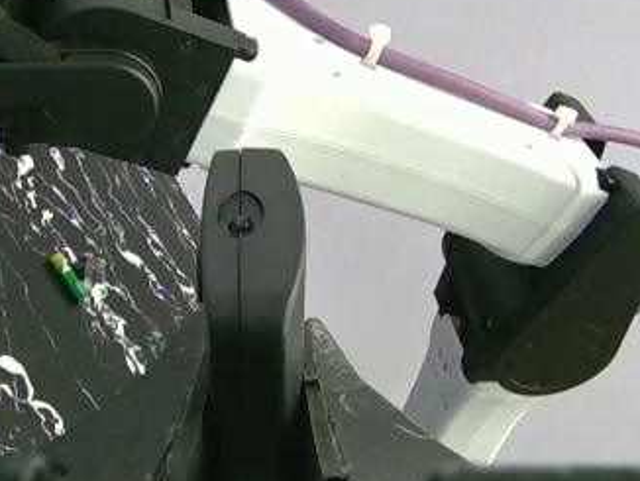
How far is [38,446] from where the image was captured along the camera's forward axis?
19.17 inches

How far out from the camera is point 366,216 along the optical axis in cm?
90.1

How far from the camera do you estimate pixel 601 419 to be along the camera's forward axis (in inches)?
33.17

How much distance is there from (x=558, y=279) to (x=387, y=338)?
563 millimetres

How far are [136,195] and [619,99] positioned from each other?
0.513 meters

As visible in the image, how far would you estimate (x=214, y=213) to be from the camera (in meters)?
0.100

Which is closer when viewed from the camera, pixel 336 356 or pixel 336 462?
pixel 336 462

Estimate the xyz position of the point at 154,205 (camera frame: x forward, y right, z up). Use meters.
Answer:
(0.810, -0.178, 0.038)

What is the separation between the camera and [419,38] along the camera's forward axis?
87.1 cm

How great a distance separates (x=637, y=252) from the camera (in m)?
0.339

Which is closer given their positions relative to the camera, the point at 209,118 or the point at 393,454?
the point at 393,454

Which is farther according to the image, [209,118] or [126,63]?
[209,118]

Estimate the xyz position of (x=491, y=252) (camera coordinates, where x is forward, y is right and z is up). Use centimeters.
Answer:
(38.9, 8.5, -0.6)

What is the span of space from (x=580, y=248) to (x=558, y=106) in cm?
6.5

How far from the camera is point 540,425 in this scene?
860 mm

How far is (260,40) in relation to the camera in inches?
10.67

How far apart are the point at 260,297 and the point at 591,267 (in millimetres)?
277

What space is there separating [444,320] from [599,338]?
92mm

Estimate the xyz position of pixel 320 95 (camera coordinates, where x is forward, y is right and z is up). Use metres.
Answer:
(0.282, 0.000, 0.054)

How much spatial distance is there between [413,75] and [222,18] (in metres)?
0.083

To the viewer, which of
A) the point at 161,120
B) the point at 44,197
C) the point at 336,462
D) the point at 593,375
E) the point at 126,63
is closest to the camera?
the point at 336,462

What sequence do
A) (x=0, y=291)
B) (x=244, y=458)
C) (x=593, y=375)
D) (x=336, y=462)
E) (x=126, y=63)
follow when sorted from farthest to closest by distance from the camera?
(x=0, y=291) → (x=593, y=375) → (x=126, y=63) → (x=244, y=458) → (x=336, y=462)

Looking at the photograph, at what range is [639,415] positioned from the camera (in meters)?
0.831
